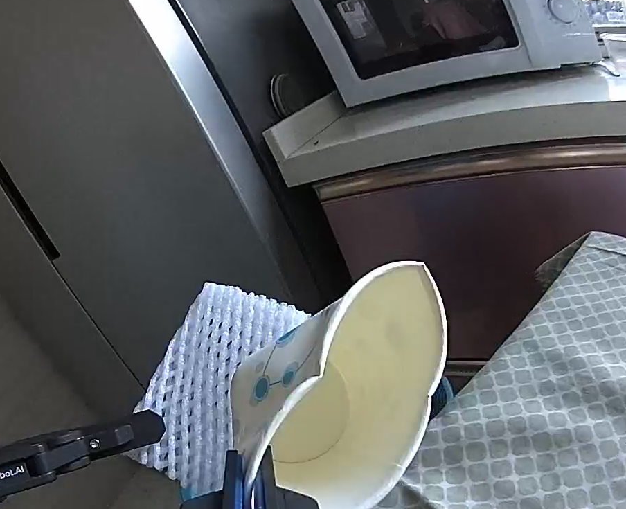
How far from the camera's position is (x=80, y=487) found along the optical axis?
40.77 inches

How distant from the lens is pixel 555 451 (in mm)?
169

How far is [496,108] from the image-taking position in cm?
44.3

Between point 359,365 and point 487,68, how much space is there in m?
0.59

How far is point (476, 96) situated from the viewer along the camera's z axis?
1.705 feet

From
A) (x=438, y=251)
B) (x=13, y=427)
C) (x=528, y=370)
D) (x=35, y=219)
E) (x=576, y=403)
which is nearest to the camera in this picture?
(x=576, y=403)

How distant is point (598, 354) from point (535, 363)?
0.140 feet

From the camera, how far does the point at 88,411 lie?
3.865 feet

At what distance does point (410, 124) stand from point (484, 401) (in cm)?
37.3

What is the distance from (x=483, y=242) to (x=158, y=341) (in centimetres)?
60.6

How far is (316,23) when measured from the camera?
63.7 cm

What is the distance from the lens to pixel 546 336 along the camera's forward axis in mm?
237

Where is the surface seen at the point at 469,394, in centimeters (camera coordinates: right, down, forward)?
(9.1, 7.4, 22.1)

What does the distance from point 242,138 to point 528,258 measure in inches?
15.65

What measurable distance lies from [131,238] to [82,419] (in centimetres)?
88.2

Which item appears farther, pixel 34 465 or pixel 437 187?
pixel 437 187

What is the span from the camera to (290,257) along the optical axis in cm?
58.8

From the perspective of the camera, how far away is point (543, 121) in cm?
41.3

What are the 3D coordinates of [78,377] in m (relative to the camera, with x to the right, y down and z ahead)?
(-0.687, 0.340, 1.071)

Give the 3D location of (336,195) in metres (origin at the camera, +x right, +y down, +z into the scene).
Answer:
(0.032, -0.081, 0.576)

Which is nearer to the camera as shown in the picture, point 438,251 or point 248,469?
point 248,469

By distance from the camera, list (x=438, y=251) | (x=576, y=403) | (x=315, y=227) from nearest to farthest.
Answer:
1. (x=576, y=403)
2. (x=438, y=251)
3. (x=315, y=227)

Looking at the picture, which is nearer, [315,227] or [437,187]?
[437,187]
